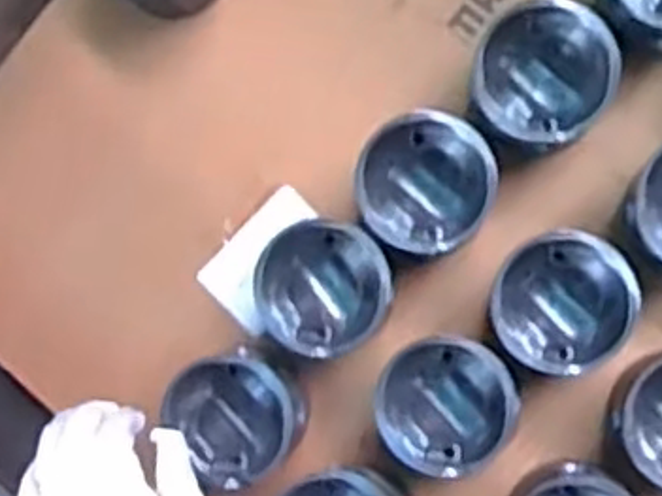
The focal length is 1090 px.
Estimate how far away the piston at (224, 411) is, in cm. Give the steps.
Edge pixels: (193, 464), (302, 393)
Real size ≈ 8.6 cm
Size in pixels = √((302 - 193)² + (464 - 393)²) = 130 px
Distance = focal length · real size / size in pixels = 1090 · 8.6 / 130 = 72.1 cm
